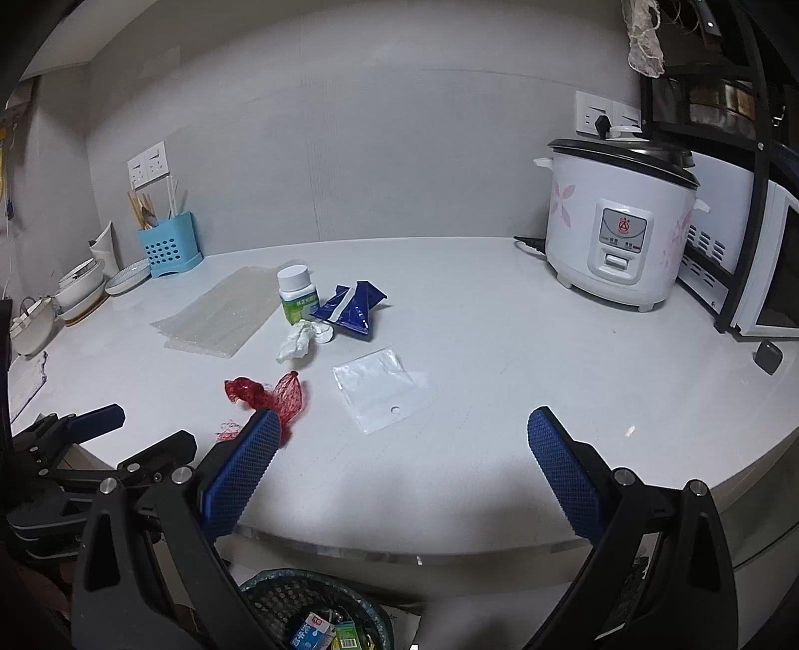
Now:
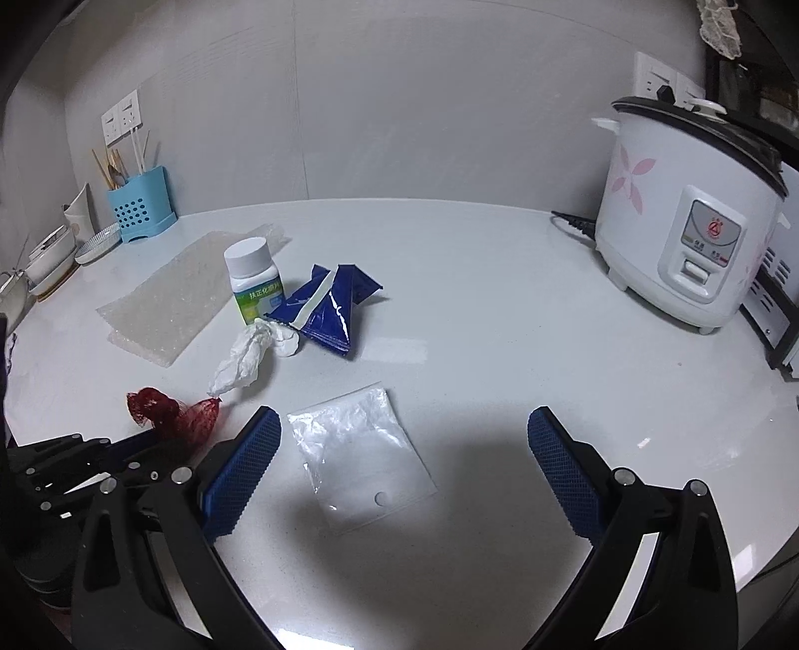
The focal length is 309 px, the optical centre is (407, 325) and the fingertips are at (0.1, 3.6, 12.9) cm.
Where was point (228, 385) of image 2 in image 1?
[291, 354]
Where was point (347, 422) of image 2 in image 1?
[371, 369]
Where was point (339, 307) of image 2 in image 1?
[359, 308]
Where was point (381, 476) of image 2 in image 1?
[395, 397]
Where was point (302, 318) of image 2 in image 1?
[335, 316]
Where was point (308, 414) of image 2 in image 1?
[346, 366]
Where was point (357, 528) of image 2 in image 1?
[381, 426]
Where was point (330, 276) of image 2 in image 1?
[351, 290]
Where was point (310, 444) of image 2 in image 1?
[347, 382]
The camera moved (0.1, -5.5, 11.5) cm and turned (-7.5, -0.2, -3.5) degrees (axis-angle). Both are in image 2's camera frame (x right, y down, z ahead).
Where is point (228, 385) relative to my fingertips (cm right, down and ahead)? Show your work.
Same point in image 1: (291, 354)
Lens distortion: too large to triangulate
Depth ≈ 16.5 cm
Right of the camera ≈ -11.0 cm
Down from the camera ≈ 3.7 cm
Offset = (right, down, depth) - fingertips = (-11.0, 3.7, 16.5) - (0.1, 3.6, 12.9) = (-11.1, 0.1, 3.6) cm
Between the fingers? no
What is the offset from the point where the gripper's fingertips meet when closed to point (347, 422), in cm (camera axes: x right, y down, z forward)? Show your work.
Same point in image 1: (371, 369)
Lens distortion: small
Without the rotation = (371, 369) rotated by (7.5, 0.2, 3.5) degrees = (371, 326)
Disparity in y = 326 - 422 = -96 px
Pixels from centre = 326 - 325 = 1 px
Depth = (focal length · move down - pixels from centre · move ahead) / disparity = (309 · (-5.5) - 1 · 11.5) / (-96) = (-1699.5 - 11.5) / (-96) = -1711 / (-96) = 17.8 cm
Right of the camera ≈ -3.6 cm
Down from the camera ≈ 5.8 cm
Offset = (right, down, depth) - fingertips = (-3.6, 5.8, 17.8) - (0.1, 3.6, 12.9) = (-3.7, 2.2, 4.9) cm
Between the fingers? no
